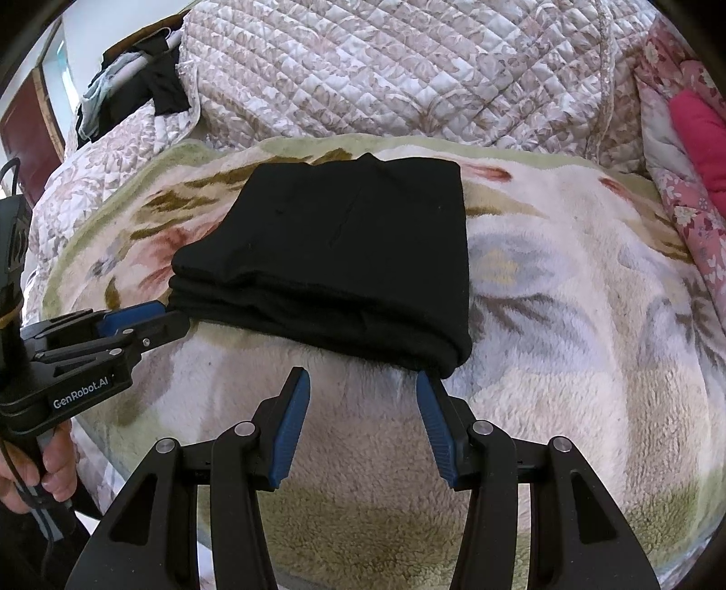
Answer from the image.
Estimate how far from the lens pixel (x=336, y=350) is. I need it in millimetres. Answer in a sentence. The z-distance from the camera to pixel (x=336, y=350) is 144 mm.
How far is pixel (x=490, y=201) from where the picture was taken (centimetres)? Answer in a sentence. In camera coordinates, pixel (x=490, y=201) has a depth of 21.4 cm.
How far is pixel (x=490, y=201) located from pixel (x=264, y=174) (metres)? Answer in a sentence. Measured point to point, pixel (x=490, y=201) and pixel (x=264, y=174) are 0.213 m apart.
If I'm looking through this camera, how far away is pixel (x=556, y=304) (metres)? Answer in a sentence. The distance between the lens and pixel (x=556, y=304) is 0.147 m.
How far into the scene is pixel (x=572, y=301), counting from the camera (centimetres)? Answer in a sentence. In this image, the depth of pixel (x=572, y=301) is roughly 14.6 cm.
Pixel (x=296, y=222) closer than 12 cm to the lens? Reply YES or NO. NO
